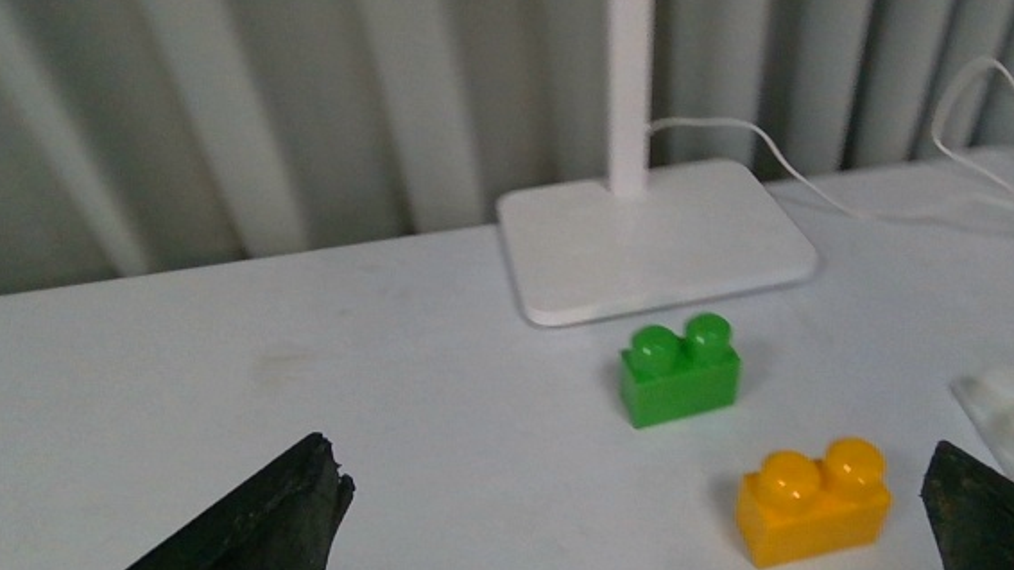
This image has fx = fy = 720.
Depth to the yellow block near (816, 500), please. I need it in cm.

About 33.0cm.

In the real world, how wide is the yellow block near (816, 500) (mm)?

73mm or so.

